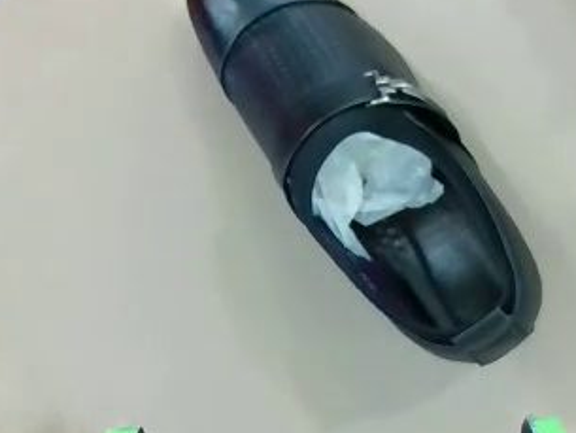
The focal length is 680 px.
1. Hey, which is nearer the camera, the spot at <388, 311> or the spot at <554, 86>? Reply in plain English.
Of the spot at <388, 311> and the spot at <554, 86>, the lower depth value goes to the spot at <388, 311>.
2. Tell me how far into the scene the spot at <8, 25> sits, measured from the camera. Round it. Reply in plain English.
Relative to the camera, the spot at <8, 25> sits at a depth of 19 in.
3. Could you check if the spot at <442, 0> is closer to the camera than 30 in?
yes
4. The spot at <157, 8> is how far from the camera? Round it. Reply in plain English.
Seen from the camera, the spot at <157, 8> lies at a depth of 17 in.
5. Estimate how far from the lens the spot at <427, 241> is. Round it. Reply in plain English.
The range from the camera to the spot at <427, 241> is 13 in.
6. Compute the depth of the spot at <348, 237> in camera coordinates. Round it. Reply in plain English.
In camera coordinates, the spot at <348, 237> has a depth of 13 in.
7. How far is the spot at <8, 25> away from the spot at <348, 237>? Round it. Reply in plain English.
Measured point to point, the spot at <8, 25> and the spot at <348, 237> are 13 in apart.
